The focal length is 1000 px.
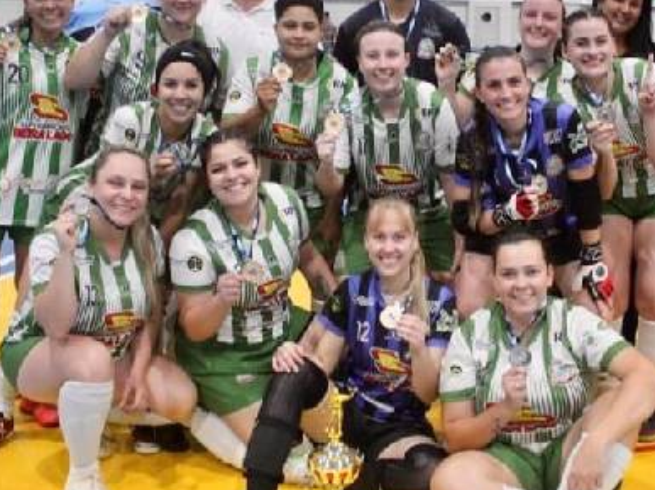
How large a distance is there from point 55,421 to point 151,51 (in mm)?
1751

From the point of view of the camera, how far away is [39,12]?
4.50 meters

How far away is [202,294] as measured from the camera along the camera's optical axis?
3.99 meters

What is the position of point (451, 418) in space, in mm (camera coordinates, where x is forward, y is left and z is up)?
(3467, -428, -599)

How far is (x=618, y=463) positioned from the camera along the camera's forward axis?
3.18 meters

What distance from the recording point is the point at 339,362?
3.97 m

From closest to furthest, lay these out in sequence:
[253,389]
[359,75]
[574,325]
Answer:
[574,325]
[253,389]
[359,75]

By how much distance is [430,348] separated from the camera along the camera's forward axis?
11.9ft

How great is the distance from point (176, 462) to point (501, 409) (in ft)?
5.40

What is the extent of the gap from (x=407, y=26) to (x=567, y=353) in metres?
2.33

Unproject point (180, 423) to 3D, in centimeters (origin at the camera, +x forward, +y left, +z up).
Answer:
(435, 61, -75)

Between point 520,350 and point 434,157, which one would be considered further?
point 434,157

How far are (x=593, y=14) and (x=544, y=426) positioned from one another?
1758 millimetres

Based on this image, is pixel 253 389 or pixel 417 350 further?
pixel 253 389

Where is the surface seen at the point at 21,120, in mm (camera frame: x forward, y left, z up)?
(4583, 1348, 554)

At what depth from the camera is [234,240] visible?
4.02 m

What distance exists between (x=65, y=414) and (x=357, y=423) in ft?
3.61

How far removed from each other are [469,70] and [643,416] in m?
1.87

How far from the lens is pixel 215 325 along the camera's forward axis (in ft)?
13.2

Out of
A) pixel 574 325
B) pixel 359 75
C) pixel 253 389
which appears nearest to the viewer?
pixel 574 325

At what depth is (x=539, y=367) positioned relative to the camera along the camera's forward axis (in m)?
3.45

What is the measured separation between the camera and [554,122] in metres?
3.87
